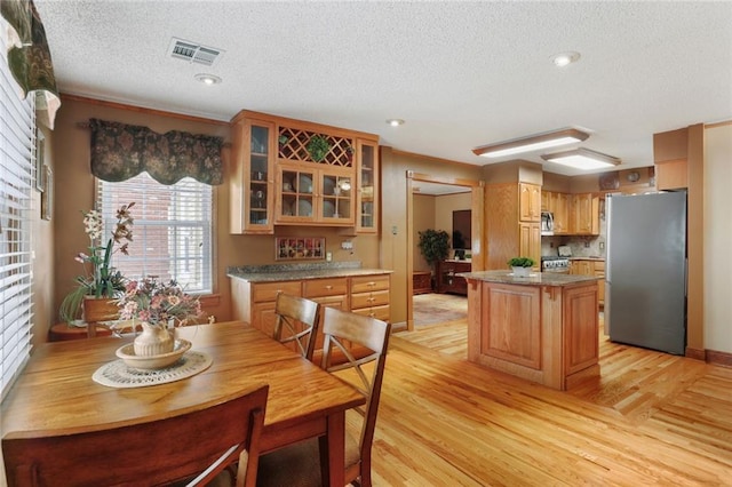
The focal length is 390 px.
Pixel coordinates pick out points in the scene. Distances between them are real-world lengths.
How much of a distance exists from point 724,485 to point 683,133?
3.64 meters

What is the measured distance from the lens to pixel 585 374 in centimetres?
351

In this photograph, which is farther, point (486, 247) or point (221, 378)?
point (486, 247)

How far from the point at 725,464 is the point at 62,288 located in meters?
4.71

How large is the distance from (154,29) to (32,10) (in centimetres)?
90

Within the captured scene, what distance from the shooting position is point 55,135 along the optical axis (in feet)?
10.4

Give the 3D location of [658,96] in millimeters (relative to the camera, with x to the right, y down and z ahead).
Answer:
(2472, -1243, 3316)

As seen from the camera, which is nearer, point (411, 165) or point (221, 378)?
point (221, 378)

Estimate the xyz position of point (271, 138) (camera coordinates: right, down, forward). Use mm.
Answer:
(-933, -1035, 3877)

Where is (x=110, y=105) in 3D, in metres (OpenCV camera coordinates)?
(-2.23, -1.20, 3.42)

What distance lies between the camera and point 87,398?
48.9 inches

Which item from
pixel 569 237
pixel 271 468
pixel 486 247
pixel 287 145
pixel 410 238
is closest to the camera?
pixel 271 468

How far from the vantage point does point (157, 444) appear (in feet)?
2.50

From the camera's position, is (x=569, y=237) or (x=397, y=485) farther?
(x=569, y=237)

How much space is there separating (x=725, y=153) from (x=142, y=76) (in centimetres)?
542

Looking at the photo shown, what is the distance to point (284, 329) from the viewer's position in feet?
11.9

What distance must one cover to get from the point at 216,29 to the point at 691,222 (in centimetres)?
480

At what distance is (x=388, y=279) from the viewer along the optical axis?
4453mm

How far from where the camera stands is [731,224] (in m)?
3.92

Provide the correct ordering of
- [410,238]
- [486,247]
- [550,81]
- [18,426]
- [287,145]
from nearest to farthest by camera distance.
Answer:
[18,426], [550,81], [287,145], [410,238], [486,247]

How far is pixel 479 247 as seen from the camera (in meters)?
6.40

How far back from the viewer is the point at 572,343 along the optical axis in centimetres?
338

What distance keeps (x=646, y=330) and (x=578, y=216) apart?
3.33 meters
